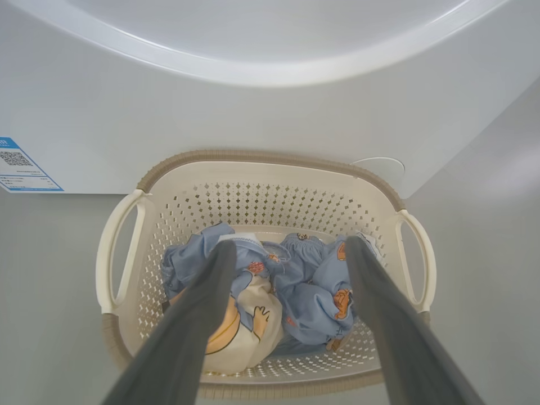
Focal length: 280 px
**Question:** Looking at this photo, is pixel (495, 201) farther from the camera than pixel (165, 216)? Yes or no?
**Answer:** Yes

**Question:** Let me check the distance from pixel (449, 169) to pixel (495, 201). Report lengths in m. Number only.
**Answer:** 0.113

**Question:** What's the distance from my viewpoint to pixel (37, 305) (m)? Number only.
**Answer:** 0.345

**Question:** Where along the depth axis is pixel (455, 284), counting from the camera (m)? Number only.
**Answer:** 0.417

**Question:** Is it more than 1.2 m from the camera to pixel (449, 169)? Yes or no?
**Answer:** No

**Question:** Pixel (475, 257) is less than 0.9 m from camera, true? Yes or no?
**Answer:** Yes

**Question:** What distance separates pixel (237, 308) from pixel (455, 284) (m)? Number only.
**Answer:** 0.368

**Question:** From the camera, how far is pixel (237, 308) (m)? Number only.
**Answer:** 0.269

